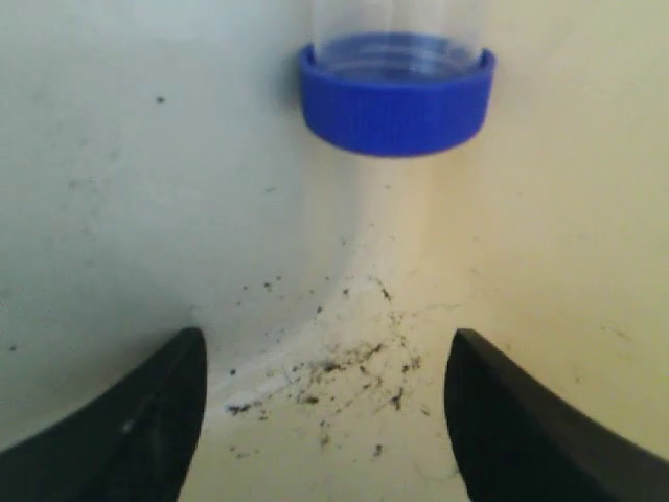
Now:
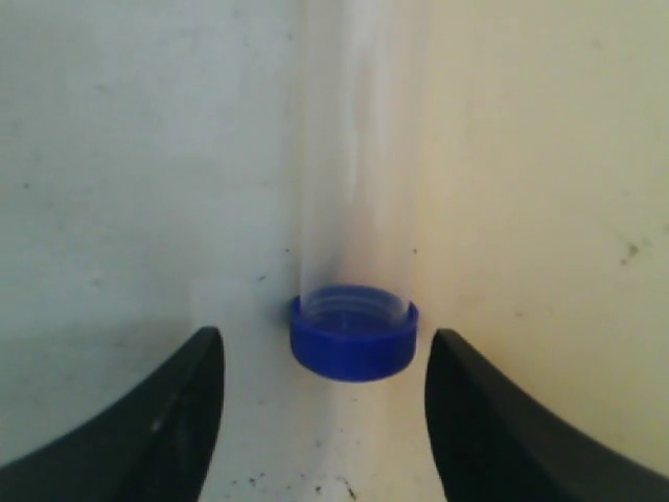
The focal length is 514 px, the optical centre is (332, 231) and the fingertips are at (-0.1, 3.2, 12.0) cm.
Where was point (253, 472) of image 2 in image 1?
[267, 275]
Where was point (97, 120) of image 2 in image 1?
out of view
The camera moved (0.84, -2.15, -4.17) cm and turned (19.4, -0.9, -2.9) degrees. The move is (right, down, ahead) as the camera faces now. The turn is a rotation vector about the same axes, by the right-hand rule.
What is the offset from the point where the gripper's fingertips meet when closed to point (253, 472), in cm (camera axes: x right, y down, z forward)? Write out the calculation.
In image 1: (267, 275)
Lens distortion: small, but the parallax is too slight for a reliable depth
Depth ≈ 15.2 cm
Right of the camera = (x - centre x) * depth / focal length = (253 - 332) * 15.2 / 514 = -2.3 cm
Down from the camera = (y - centre y) * depth / focal length = (472 - 231) * 15.2 / 514 = 7.1 cm
Offset = (right, down, depth) - fingertips = (-2.3, 7.1, 15.2) - (-0.1, 3.2, 12.0) = (-2.2, 3.9, 3.2) cm
Would closing now pinch that exact spot? no
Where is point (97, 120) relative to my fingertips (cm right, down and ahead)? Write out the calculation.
In image 1: out of view, so can't triangulate
Depth ≈ 10.7 cm
Right of the camera = (x - centre x) * depth / focal length = (97 - 332) * 10.7 / 514 = -4.9 cm
Down from the camera = (y - centre y) * depth / focal length = (120 - 231) * 10.7 / 514 = -2.3 cm
Offset = (right, down, depth) - fingertips = (-4.9, -2.3, 10.7) - (-0.1, 3.2, 12.0) = (-4.8, -5.5, -1.3) cm
Would closing now pinch that exact spot? no
